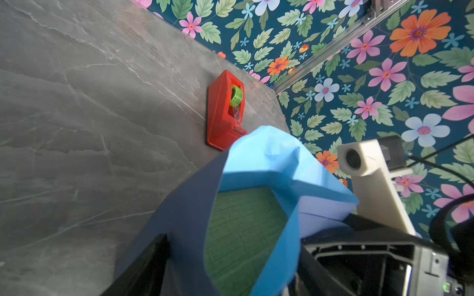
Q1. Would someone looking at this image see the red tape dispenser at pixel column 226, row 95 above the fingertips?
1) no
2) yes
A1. 2) yes

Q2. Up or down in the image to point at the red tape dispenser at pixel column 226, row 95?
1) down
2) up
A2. 2) up

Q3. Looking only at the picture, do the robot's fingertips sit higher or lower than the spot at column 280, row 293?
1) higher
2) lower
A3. 1) higher

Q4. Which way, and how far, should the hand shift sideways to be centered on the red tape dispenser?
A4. right: 0.2 centimetres

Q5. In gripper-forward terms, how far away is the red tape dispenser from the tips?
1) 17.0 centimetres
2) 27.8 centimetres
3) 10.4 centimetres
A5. 2) 27.8 centimetres

